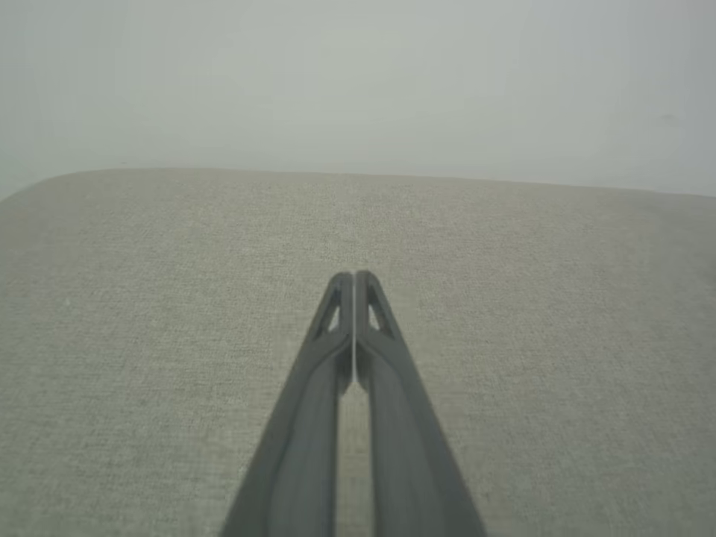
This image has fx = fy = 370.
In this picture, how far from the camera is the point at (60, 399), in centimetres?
19.3
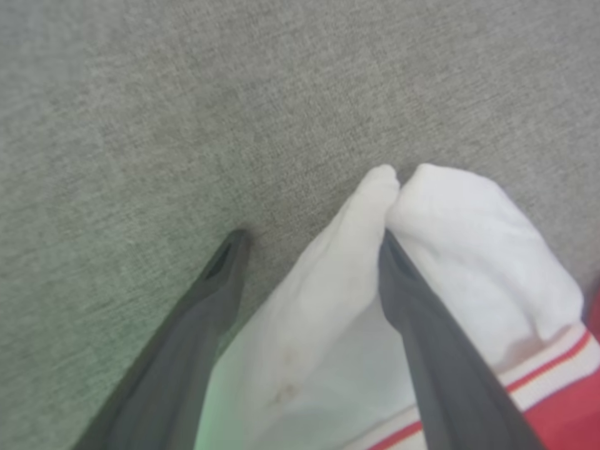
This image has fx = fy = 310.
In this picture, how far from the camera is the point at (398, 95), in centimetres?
9.1
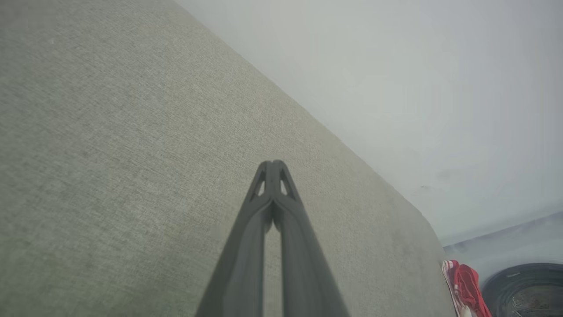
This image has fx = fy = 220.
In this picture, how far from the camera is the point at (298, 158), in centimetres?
30.9
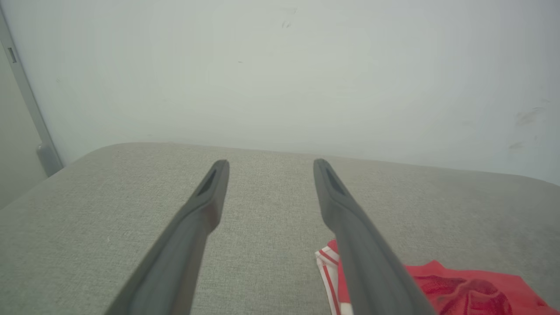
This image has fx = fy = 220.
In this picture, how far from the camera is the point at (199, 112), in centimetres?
61.0
